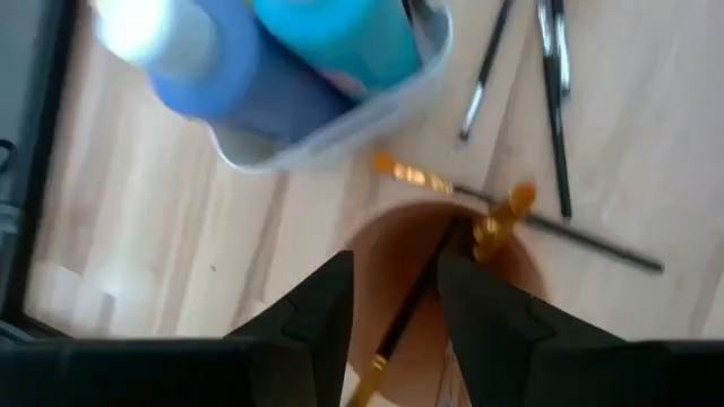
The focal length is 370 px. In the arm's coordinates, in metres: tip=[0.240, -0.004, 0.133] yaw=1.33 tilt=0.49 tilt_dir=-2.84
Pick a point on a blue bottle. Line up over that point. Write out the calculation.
Blue bottle: at (351, 35)
Going straight down, the gripper lands at: (437, 247)
Offset right in the image ≈ -0.016 m
Offset up in the image ≈ 0.079 m
Image right, in the arm's axes = (cos(yaw), sin(yaw)) = (cos(1.33), sin(1.33)) = (0.238, 0.971)
Image up, in the arm's axes = (-sin(yaw), cos(yaw)) = (-0.971, 0.238)
Move = offset right × image right + offset up × image up = -0.016 × (0.238, 0.971) + 0.079 × (-0.971, 0.238) = (-0.081, 0.003) m
Goal = tip + move = (0.240, -0.004) + (-0.081, 0.003) = (0.159, -0.001) m
Length of the move = √((-0.081)² + 0.003²) = 0.081 m
Lined up to begin with (within 0.02 m)? 0.081 ≥ 0.02, so no
